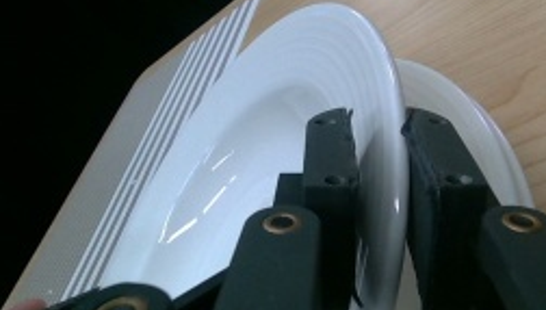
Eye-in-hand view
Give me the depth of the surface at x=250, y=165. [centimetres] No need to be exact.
22 centimetres

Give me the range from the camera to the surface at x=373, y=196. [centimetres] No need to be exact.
9 centimetres

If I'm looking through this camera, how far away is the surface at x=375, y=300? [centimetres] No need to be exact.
8 centimetres

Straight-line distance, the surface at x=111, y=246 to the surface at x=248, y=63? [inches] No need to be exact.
11 inches

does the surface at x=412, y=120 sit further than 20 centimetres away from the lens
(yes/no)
No

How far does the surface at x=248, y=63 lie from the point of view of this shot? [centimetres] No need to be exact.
21 centimetres

